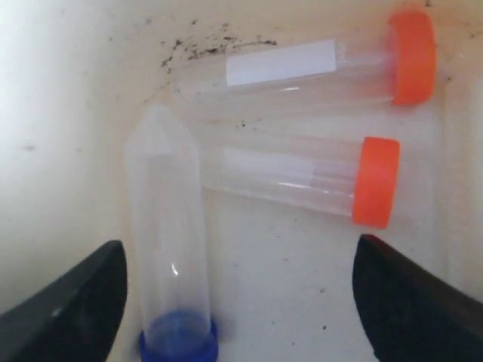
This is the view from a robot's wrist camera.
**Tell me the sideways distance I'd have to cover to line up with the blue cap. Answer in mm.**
left 26 mm

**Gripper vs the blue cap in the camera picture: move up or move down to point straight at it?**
down

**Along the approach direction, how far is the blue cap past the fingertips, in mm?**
about 25 mm

